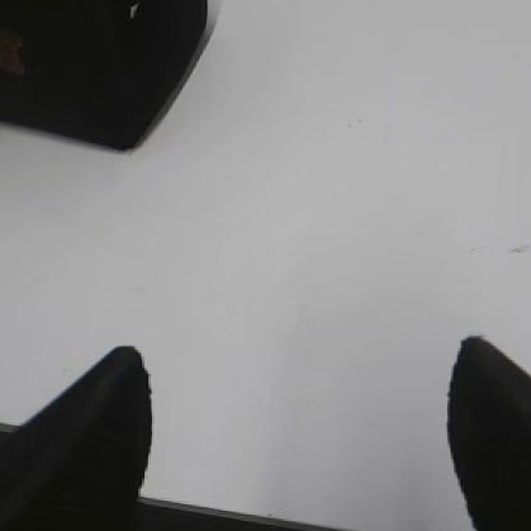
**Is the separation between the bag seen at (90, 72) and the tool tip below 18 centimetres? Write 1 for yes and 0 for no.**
0

